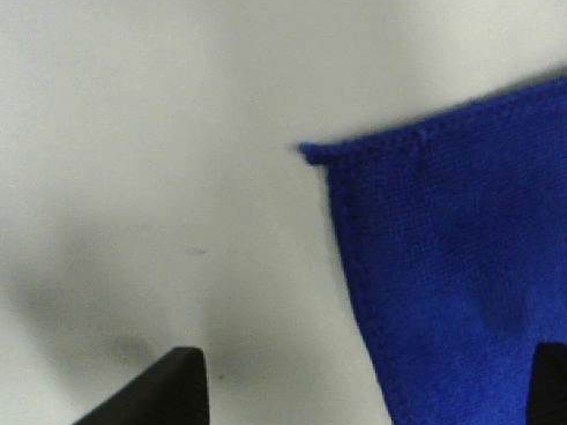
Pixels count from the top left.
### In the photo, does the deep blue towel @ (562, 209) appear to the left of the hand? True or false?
False

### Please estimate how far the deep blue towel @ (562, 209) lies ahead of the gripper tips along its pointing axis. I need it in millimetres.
27

